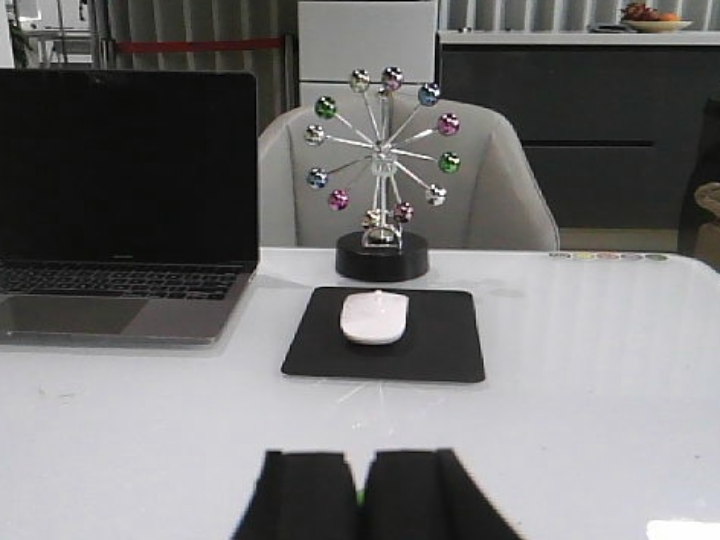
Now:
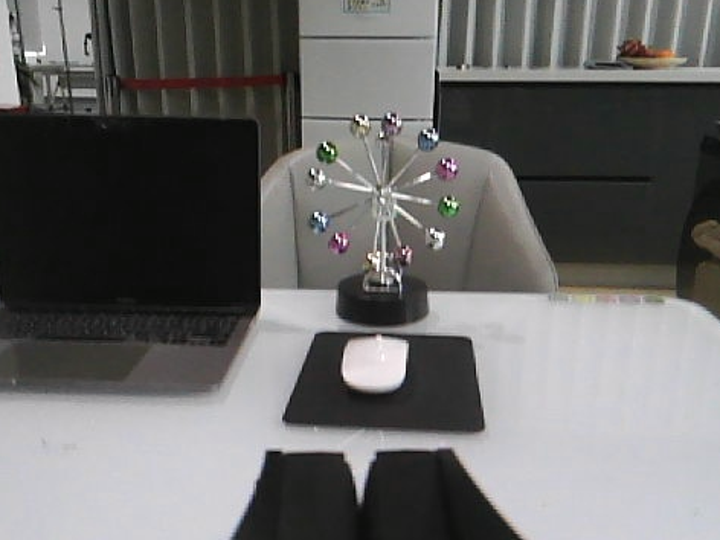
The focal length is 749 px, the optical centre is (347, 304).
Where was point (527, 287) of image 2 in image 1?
[528, 245]
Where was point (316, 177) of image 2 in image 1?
[315, 133]
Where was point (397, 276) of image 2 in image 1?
[397, 233]
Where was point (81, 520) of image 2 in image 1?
[79, 467]
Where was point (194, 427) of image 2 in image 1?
[192, 379]
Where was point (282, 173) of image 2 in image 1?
[281, 130]
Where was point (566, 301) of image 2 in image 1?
[568, 258]
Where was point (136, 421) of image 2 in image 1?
[134, 373]
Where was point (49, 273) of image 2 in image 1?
[45, 229]
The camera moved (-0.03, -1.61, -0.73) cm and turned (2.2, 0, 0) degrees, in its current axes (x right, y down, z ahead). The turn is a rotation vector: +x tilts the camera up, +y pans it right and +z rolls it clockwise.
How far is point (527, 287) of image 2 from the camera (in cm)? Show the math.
In image 1: (528, 245)
Lens distortion: small
With the camera's turn undone = (528, 245) rotated by (-2.2, 0, 0) degrees = (528, 274)
Disparity in y = 274 - 287 = -13 px
Pixels from centre = 274 - 304 = -30 px
Depth = (focal length * move down - pixels from centre * move ahead) / disparity = (749 * (-1.61) - (-30) * (-0.73)) / (-13) = (-1205.89 - 21.9) / (-13) = -1227.79 / (-13) = 94.4 cm
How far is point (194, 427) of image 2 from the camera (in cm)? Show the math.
In image 1: (192, 379)
Lens distortion: small
With the camera's turn undone = (192, 379) rotated by (-2.2, 0, 0) degrees = (191, 408)
Disparity in y = 408 - 427 = -19 px
Pixels from centre = 408 - 304 = 104 px
Depth = (focal length * move down - pixels from centre * move ahead) / disparity = (749 * (-1.61) - 104 * (-0.73)) / (-19) = (-1205.89 - (-75.92)) / (-19) = -1129.97 / (-19) = 59.5 cm
